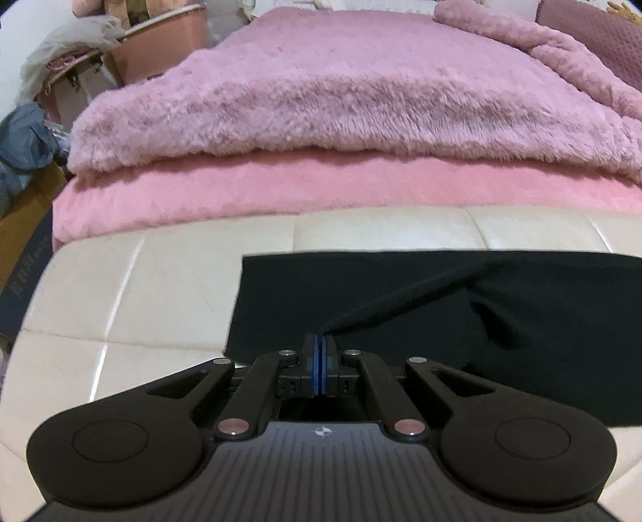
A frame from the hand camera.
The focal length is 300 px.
What distance separates the pink blanket at x=341, y=109 from the camera? Answer in a sentence. Answer: In camera coordinates, the pink blanket at x=341, y=109 has a depth of 30.4 cm.
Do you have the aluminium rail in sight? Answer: No
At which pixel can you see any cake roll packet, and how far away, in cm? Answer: The camera can't see the cake roll packet from here.
Point to the cream quilted bench, then give the depth in cm. Answer: x=169, y=289, 29.5 cm
